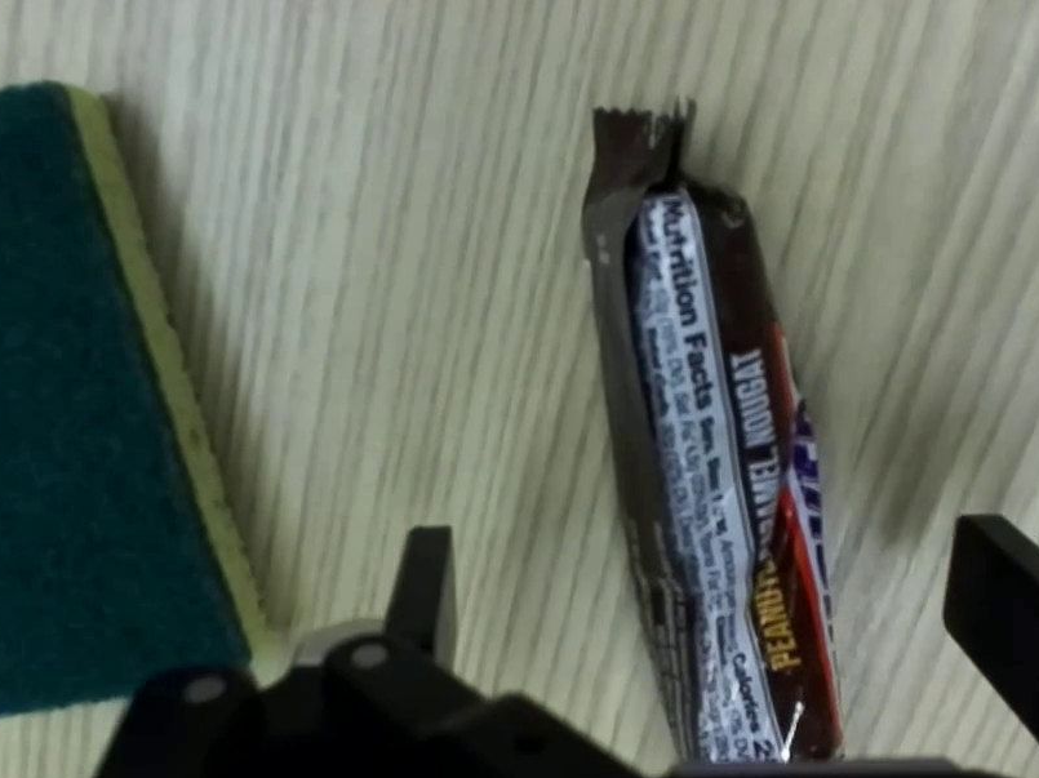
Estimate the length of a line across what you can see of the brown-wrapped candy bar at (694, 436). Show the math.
Real size ≈ 3.5 cm
Opposite edges: (613, 448), (811, 420)
Size in pixels = √((811 − 613)² + (448 − 420)²) = 200 px
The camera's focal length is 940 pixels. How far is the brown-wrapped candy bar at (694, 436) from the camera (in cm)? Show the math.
Depth = focal length × real size ÷ size in pixels = 940 × 3.5 ÷ 200 = 16.4 cm
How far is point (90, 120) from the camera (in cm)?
16.0
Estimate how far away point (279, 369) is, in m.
0.179
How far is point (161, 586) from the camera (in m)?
0.174
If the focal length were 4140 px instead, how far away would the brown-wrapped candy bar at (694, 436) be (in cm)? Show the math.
Depth = focal length × real size ÷ size in pixels = 4140 × 3.5 ÷ 200 = 72.5 cm
